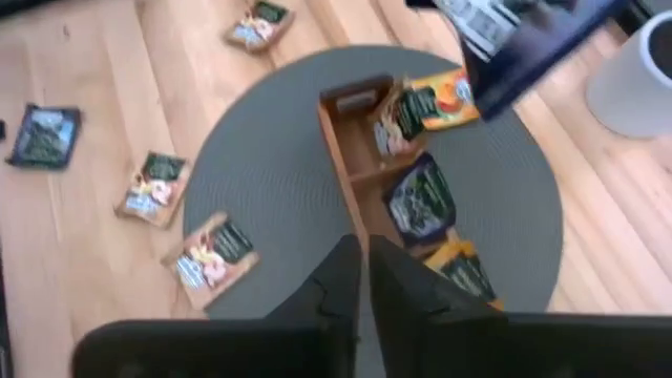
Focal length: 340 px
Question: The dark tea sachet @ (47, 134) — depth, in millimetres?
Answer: 374

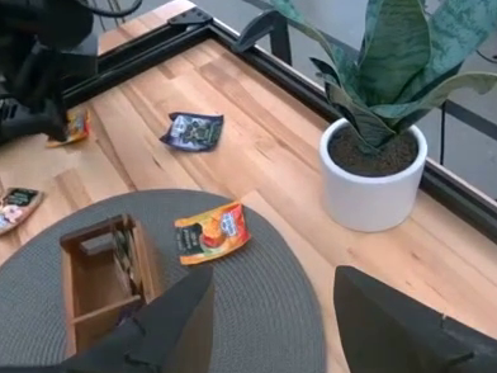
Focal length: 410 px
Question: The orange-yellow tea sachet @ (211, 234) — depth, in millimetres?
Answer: 427

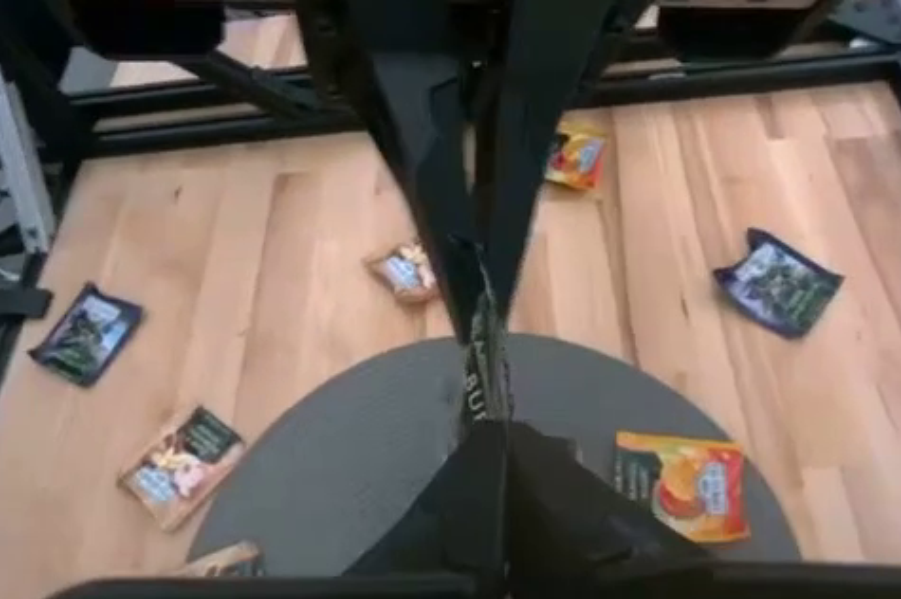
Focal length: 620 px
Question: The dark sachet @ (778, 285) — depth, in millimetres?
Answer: 425

